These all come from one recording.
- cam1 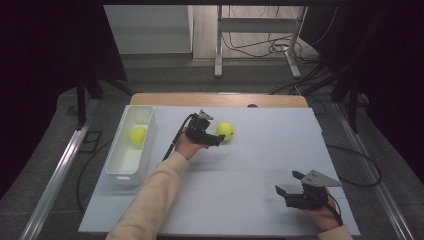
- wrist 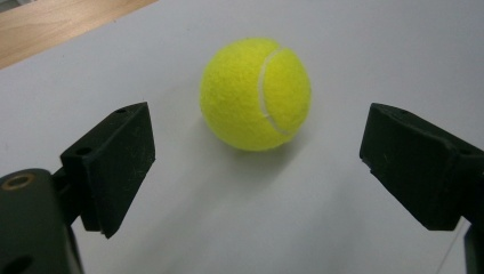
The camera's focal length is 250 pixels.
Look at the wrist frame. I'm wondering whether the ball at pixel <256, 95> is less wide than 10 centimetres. yes
